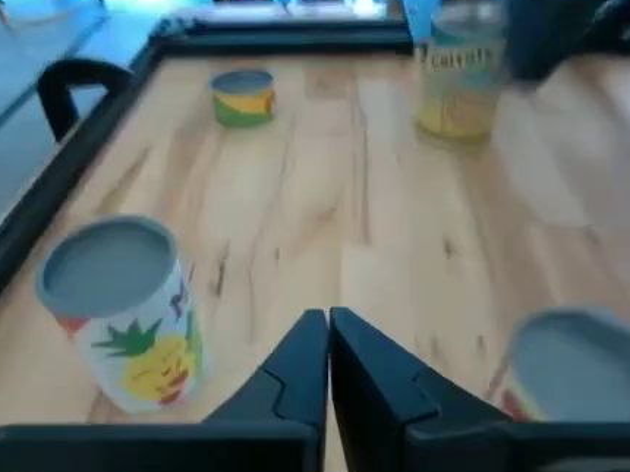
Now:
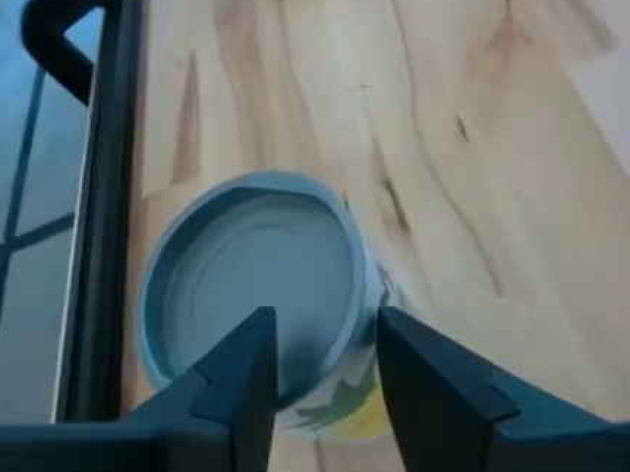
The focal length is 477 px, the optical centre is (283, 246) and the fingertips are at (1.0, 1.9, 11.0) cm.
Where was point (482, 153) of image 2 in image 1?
[281, 272]
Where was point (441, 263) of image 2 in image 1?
[228, 320]
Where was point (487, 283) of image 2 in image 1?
[245, 338]
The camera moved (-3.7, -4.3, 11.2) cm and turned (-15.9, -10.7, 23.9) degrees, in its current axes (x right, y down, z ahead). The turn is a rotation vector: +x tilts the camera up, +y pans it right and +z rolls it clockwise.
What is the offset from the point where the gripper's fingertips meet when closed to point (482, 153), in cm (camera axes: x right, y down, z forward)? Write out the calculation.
Match in image 1: (281, 272)
Lens distortion: small
Corrected for the turn = (281, 272) rotated by (15.9, 10.7, -23.9) degrees = (353, 120)
Shift in x = 353 - 482 = -129 px
Pixels from centre = 353 - 283 = 70 px
Depth = (focal length * move right - pixels from centre * move ahead) / shift = (477 * (-3.7) - 70 * 11.2) / (-129) = (-1764.9 - 784) / (-129) = -2548.9 / (-129) = 19.8 cm
Right of the camera = (x - centre x) * depth / focal length = (482 - 283) * 19.8 / 477 = 8.3 cm
Down from the camera = (y - centre y) * depth / focal length = (153 - 246) * 19.8 / 477 = -3.9 cm
From the fingertips = (right, down, depth) - fingertips = (8.3, -3.9, 19.8) - (1.0, 1.9, 11.0) = (7.3, -5.8, 8.8) cm
Between the fingers? no
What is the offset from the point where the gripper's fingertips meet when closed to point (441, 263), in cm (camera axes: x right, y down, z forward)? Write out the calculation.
Match in image 1: (228, 320)
Lens distortion: small
Corrected for the turn = (228, 320) rotated by (15.9, 10.7, -23.9) degrees = (323, 188)
Shift in x = 323 - 441 = -118 px
Pixels from centre = 323 - 283 = 40 px
Depth = (focal length * move right - pixels from centre * move ahead) / shift = (477 * (-3.7) - 40 * 11.2) / (-118) = (-1764.9 - 448) / (-118) = -2212.9 / (-118) = 18.8 cm
Right of the camera = (x - centre x) * depth / focal length = (441 - 283) * 18.8 / 477 = 6.2 cm
Down from the camera = (y - centre y) * depth / focal length = (263 - 246) * 18.8 / 477 = 0.7 cm
From the fingertips = (right, down, depth) - fingertips = (6.2, 0.7, 18.8) - (1.0, 1.9, 11.0) = (5.2, -1.2, 7.8) cm
Between the fingers? no
